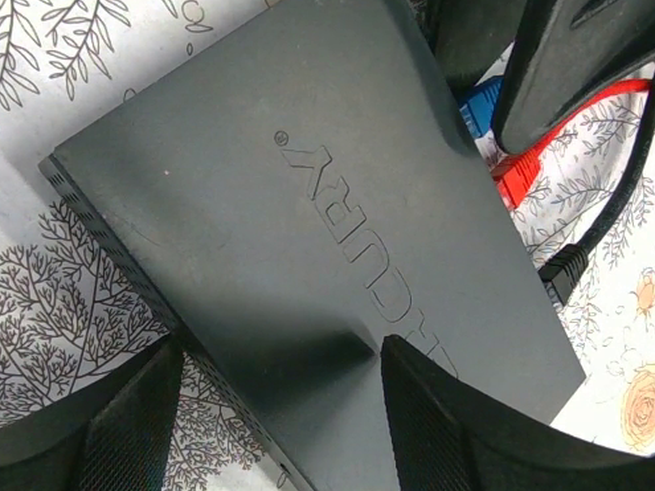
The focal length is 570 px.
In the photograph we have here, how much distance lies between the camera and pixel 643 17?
15.7 cm

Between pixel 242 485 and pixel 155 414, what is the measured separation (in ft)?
0.189

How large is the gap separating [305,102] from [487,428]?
87 millimetres

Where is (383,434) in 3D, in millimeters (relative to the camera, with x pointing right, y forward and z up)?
(15, 156, -52)

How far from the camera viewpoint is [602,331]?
251 millimetres

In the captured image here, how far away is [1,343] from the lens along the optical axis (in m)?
0.127

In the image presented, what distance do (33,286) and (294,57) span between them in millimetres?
83

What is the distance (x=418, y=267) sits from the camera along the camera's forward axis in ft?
0.525

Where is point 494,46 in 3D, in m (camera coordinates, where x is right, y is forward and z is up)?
(0.053, 0.187, 0.063)

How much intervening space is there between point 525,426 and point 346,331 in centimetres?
6.6

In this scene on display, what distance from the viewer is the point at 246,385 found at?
13.3 cm

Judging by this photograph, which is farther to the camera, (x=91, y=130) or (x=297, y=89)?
(x=297, y=89)

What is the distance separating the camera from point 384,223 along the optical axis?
0.153 m

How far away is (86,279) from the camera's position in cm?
13.7

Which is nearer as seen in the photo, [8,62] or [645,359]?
[8,62]

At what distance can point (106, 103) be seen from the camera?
0.138 m

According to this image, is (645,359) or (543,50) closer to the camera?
(543,50)

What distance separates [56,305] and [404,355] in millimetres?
83

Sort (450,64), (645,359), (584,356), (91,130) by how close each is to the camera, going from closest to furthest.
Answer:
(91,130) < (450,64) < (584,356) < (645,359)

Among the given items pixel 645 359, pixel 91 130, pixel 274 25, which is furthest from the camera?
pixel 645 359

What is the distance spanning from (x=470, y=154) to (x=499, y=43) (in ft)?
0.144

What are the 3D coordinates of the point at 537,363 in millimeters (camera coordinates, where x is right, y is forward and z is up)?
(68, 188, -39)

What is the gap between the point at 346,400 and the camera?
148 millimetres
